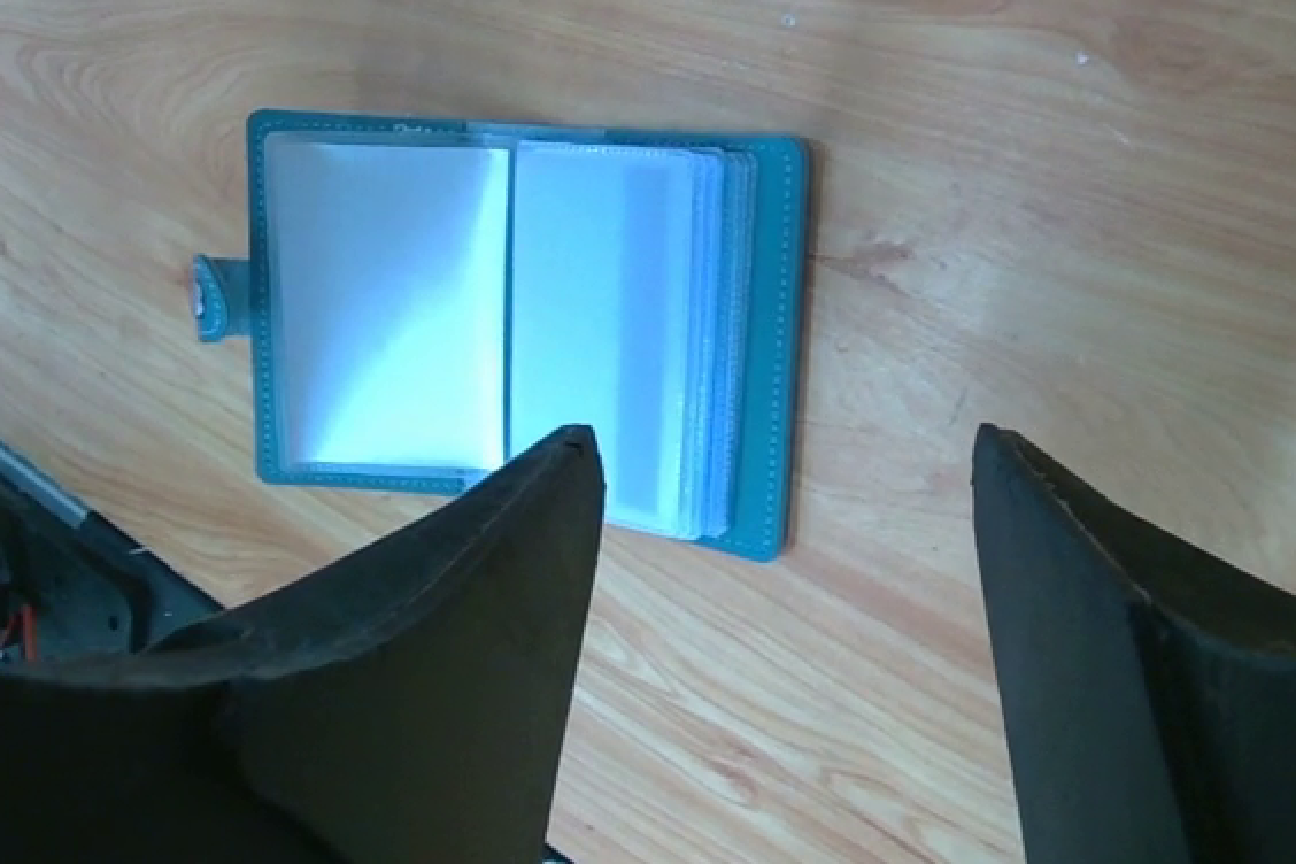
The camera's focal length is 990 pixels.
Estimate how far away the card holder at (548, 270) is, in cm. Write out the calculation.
Actual size ≈ 15.7 cm
Opposite edges: (196, 313), (799, 350)
Apparent size = √((799 - 196)² + (350 - 313)²) = 604 px
Depth = focal length × actual size / apparent size = 990 × 15.7 / 604 = 25.7 cm
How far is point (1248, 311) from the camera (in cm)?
19.2
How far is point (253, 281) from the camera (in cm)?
26.0
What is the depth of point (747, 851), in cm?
26.4
